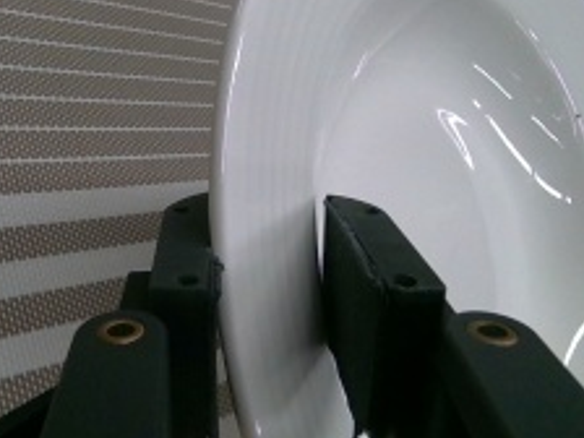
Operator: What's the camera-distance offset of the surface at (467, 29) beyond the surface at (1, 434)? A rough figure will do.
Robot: 12 centimeters
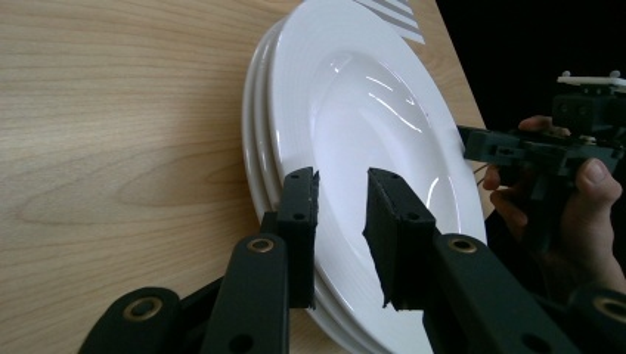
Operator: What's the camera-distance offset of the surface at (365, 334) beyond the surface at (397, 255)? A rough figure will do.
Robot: 5 centimeters
